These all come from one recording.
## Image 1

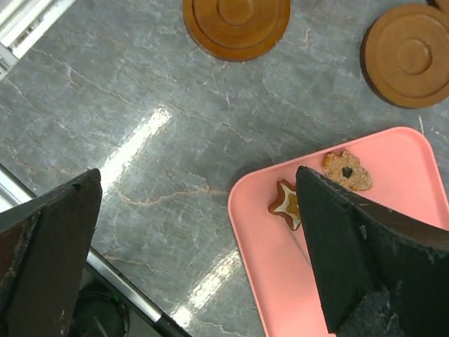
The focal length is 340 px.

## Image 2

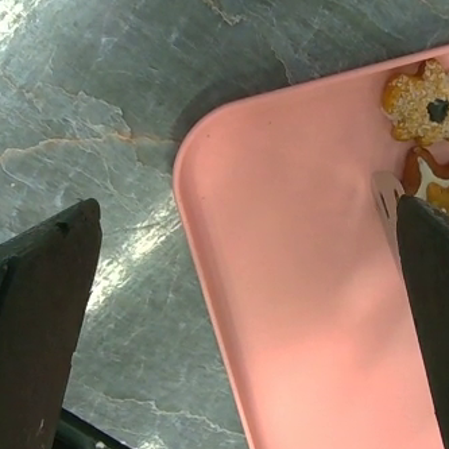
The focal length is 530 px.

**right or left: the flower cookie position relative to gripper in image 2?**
Right.

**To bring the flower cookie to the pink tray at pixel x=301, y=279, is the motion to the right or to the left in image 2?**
Left.

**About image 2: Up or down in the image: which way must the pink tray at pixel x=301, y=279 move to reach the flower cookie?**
Up.

